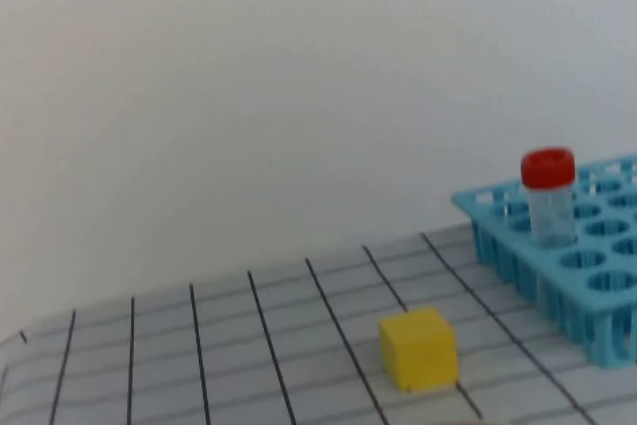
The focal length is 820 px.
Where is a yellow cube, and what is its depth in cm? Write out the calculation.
Location: (418, 341)
Endpoints: (412, 312), (427, 389)
Size in the image = √((427 − 412)² + (389 − 312)²) = 78 px
Real size ≈ 4.8 cm
Depth = focal length × real size ÷ size in the image = 820 × 4.8 ÷ 78 = 50.5 cm
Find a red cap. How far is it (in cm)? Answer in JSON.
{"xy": [548, 167], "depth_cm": 50.5}
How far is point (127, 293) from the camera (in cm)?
71.2
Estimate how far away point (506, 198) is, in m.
0.619
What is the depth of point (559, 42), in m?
0.643
